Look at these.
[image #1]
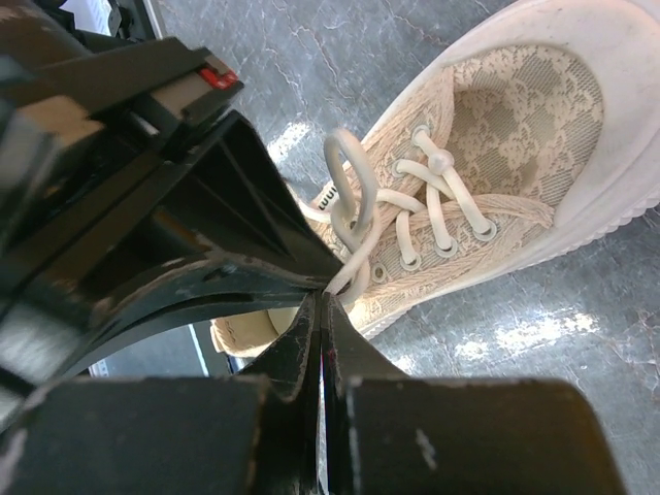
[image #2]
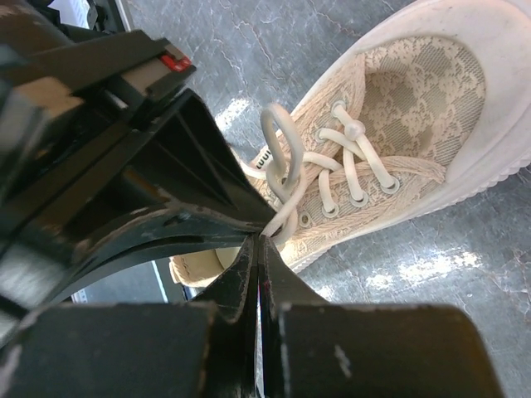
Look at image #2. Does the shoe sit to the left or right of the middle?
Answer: right
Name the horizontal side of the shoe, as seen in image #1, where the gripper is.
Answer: left
